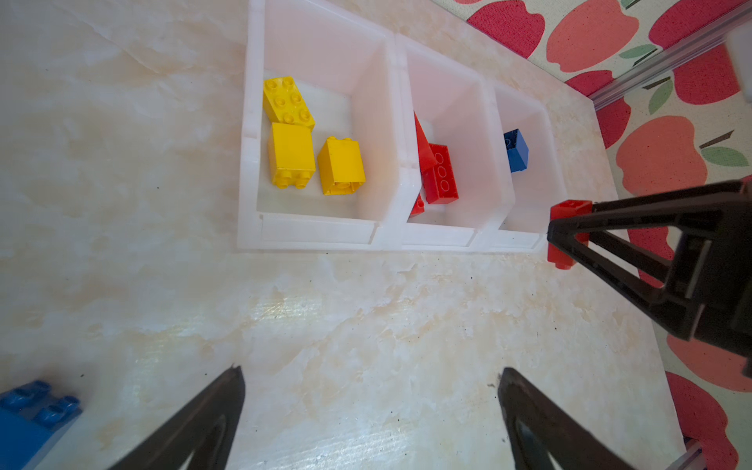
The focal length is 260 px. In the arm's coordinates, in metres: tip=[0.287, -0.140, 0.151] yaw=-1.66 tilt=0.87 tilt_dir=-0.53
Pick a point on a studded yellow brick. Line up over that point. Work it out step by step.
Studded yellow brick: pixel (286, 108)
Going straight down, the gripper lands at: (290, 345)
Offset right in the image ≈ -0.023 m
Offset up in the image ≈ 0.189 m
Image right, in the arm's axes = (cos(yaw), sin(yaw)) = (cos(-1.66), sin(-1.66)) = (-0.089, -0.996)
Image up, in the arm's axes = (-sin(yaw), cos(yaw)) = (0.996, -0.089)
Move = offset right * image right + offset up * image up = -0.023 * (-0.089, -0.996) + 0.189 * (0.996, -0.089) = (0.190, 0.006) m
Goal = tip + move = (0.287, -0.140) + (0.190, 0.006) = (0.477, -0.134) m
Length of the move = sqrt(0.190^2 + 0.006^2) = 0.190 m
Lined up already (within 0.02 m)? 0.190 >= 0.02, so no
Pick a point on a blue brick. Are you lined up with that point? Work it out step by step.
Blue brick: pixel (518, 150)
Going straight down, the gripper lands at: (290, 345)
Offset right in the image ≈ 0.242 m
Offset up in the image ≈ 0.200 m
Image right, in the arm's axes = (cos(yaw), sin(yaw)) = (cos(-1.66), sin(-1.66)) = (-0.089, -0.996)
Image up, in the arm's axes = (-sin(yaw), cos(yaw)) = (0.996, -0.089)
Move = offset right * image right + offset up * image up = 0.242 * (-0.089, -0.996) + 0.200 * (0.996, -0.089) = (0.178, -0.259) m
Goal = tip + move = (0.287, -0.140) + (0.178, -0.259) = (0.465, -0.399) m
Length of the move = sqrt(0.178^2 + (-0.259)^2) = 0.314 m
Lined up (within 0.02 m)? 0.314 >= 0.02, so no
